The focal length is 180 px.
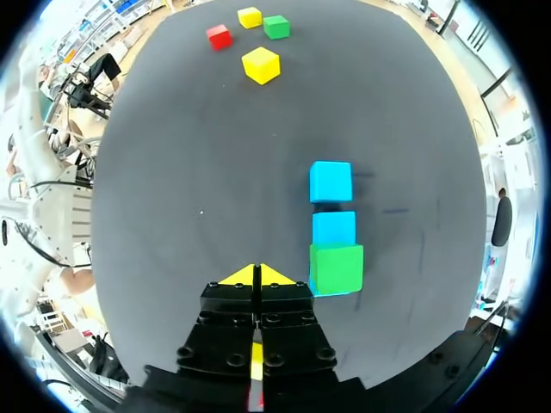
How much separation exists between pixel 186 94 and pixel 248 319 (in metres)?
0.24

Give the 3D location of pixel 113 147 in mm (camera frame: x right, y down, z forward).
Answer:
(-230, -81, 200)

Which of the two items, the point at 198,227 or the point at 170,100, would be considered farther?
the point at 170,100

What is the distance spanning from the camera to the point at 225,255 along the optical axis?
0.16 meters

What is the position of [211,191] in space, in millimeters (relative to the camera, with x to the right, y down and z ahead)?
(-50, -8, 172)

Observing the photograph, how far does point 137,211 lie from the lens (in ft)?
0.59

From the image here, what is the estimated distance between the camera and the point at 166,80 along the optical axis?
20.0cm

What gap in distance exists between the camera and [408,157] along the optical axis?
0.15m

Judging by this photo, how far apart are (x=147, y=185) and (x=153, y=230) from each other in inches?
2.09

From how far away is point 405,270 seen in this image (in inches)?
5.54

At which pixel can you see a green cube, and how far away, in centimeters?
[336,268], 9.7 centimeters

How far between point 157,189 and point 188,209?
0.05m

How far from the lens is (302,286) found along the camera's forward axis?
7.9 cm

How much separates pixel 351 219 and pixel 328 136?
8.8 centimetres

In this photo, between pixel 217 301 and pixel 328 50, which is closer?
pixel 217 301

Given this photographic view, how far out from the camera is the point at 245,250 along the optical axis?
6.40 inches

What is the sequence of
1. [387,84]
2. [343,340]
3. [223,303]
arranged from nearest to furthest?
1. [223,303]
2. [343,340]
3. [387,84]

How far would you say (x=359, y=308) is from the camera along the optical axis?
0.14 m
